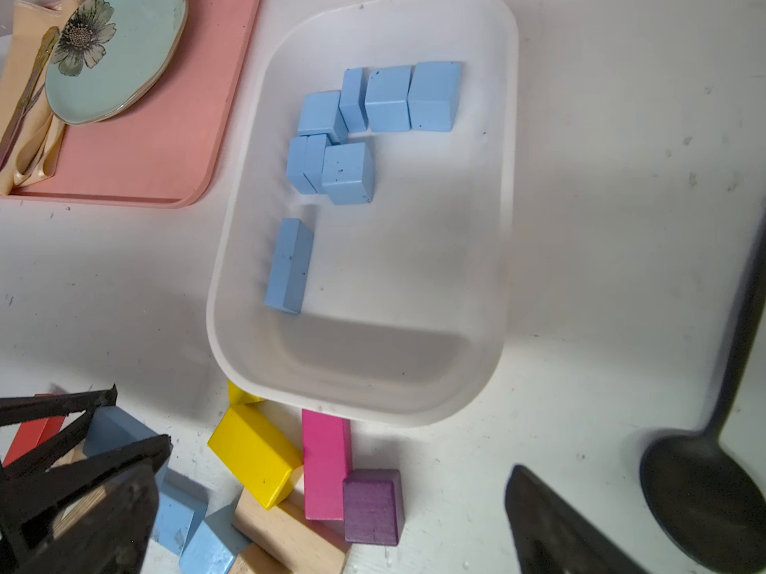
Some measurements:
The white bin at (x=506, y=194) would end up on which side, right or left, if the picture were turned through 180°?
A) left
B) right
A) left
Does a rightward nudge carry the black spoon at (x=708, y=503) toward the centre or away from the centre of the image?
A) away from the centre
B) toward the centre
A) away from the centre
